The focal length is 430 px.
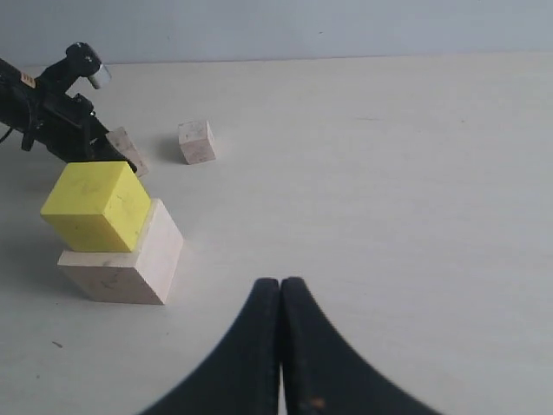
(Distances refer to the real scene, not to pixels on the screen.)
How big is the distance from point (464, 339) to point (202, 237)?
288 millimetres

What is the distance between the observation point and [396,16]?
60.0cm

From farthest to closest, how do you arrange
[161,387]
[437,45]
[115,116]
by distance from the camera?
[115,116] > [437,45] > [161,387]

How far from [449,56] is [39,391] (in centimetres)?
65.7

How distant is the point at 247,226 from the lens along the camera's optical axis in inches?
19.68

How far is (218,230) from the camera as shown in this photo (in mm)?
503

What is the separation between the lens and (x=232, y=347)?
0.271 feet

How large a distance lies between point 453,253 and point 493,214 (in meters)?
0.066

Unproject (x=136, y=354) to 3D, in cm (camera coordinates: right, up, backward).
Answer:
(-13.7, -14.4, -42.8)

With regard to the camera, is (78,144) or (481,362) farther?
(78,144)

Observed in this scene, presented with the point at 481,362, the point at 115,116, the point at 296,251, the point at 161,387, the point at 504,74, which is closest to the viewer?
the point at 481,362

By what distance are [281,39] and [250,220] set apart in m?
0.325

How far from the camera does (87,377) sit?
0.423m

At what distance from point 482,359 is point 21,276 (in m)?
0.496

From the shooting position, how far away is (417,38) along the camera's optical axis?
62.1 centimetres

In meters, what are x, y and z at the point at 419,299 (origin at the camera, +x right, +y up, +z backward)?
(0.137, -0.087, -0.415)

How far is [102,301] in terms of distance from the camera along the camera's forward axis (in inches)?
18.42

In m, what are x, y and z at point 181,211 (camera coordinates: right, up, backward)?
(-0.118, -0.005, -0.531)

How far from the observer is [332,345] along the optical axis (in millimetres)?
83

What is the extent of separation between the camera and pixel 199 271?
0.474 m

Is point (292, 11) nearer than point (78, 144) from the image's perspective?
No

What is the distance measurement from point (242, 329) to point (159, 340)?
14.81 inches

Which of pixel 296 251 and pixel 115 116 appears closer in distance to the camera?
pixel 296 251
